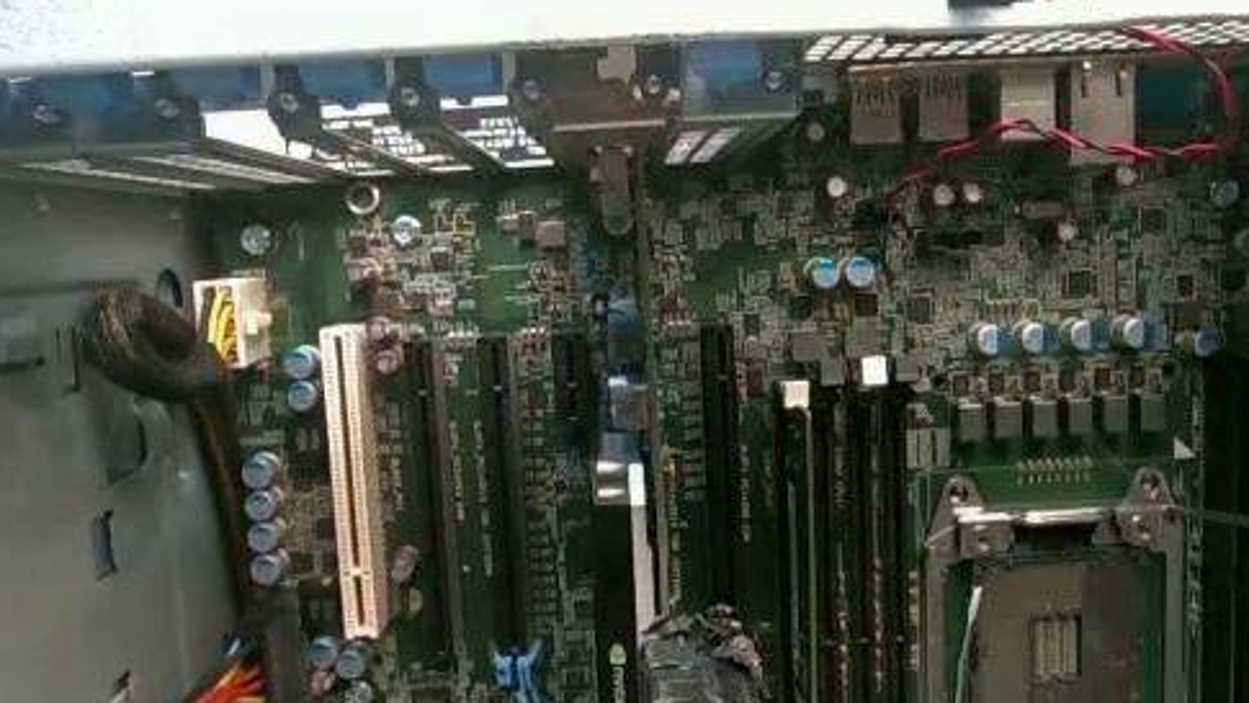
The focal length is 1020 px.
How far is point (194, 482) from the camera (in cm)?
27.3
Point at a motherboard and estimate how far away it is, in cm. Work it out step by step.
Pixel: (835, 405)
Edge pixels: (248, 456), (1203, 441)
Span in pixels = sqrt((1203 - 248)^2 + (456 - 441)^2) = 955 px
True span: about 27.1 cm
Depth = focal length * true span / span in pixels = 1020 * 27.1 / 955 = 28.9 cm
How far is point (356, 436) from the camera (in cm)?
27.2
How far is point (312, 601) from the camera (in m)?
0.287
